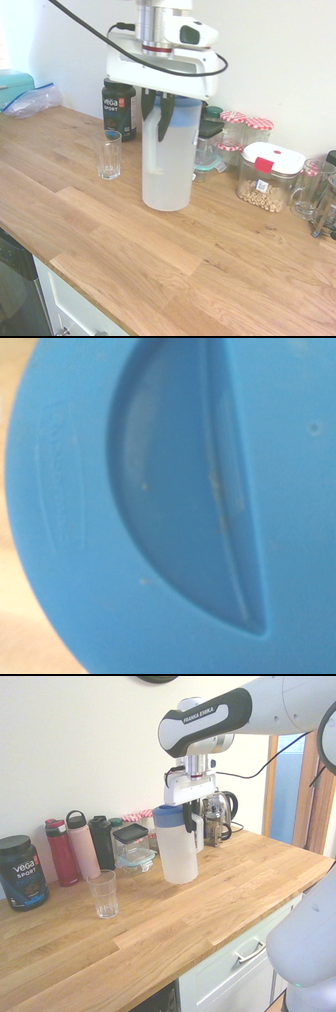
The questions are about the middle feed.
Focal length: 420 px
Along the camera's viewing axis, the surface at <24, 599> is 39 cm out.
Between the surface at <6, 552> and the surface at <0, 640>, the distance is 8 cm.
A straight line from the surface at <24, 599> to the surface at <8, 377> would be 20 cm long.
